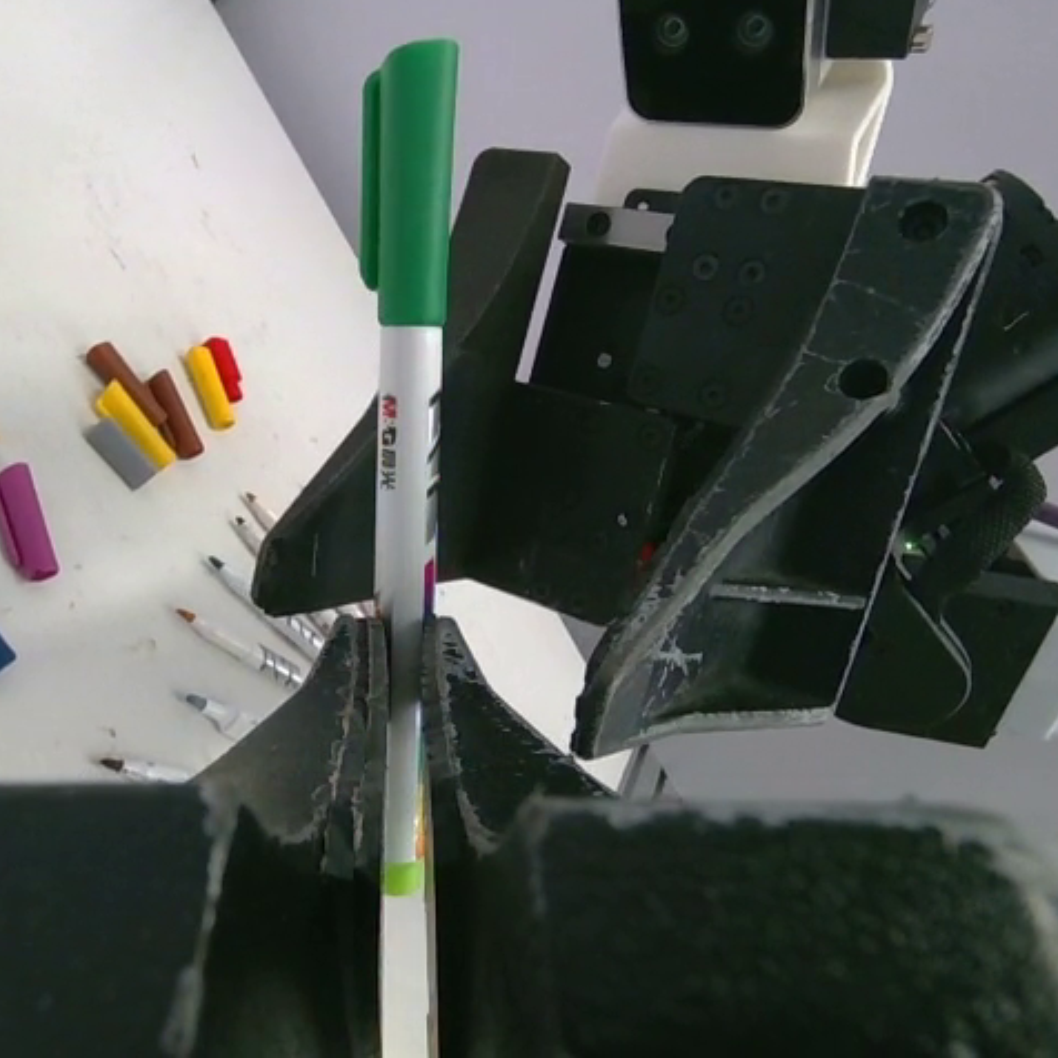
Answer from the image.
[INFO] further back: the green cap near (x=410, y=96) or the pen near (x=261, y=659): The pen
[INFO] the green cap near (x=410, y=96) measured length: 3.8 centimetres
